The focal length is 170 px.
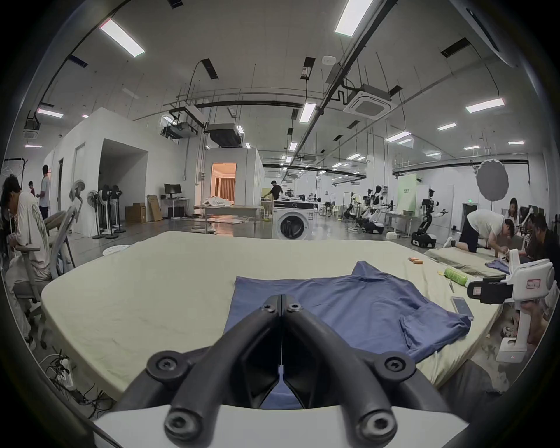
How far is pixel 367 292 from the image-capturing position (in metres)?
0.510

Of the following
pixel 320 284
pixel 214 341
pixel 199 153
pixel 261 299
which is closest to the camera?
pixel 214 341

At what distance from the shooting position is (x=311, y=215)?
240.0 cm

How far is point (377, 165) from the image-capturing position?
21.289ft

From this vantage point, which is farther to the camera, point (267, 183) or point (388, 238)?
point (267, 183)

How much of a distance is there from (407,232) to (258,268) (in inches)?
241.52

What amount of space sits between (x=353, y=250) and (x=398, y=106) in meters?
5.611

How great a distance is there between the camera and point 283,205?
2.351m

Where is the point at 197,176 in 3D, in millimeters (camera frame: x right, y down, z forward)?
(-3519, -2037, 6284)

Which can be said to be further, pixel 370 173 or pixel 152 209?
pixel 370 173

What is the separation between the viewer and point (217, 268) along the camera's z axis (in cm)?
66.5

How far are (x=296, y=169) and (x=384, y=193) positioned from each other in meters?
4.644

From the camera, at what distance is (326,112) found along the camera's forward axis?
662.5 cm

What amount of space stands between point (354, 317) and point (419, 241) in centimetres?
445.0

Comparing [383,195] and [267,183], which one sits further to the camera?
[267,183]

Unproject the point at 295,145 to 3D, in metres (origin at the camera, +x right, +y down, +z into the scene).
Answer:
(0.739, -3.936, 7.642)

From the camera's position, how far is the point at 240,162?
6.909 metres

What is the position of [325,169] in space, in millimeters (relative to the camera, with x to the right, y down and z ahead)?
(2461, -2947, 8448)

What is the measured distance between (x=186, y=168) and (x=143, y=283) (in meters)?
7.085

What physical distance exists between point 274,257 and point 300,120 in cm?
515.7

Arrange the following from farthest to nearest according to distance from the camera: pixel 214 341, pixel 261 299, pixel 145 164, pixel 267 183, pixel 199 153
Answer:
1. pixel 267 183
2. pixel 199 153
3. pixel 145 164
4. pixel 261 299
5. pixel 214 341

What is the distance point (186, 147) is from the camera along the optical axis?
5.868m

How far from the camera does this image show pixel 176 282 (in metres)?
0.495
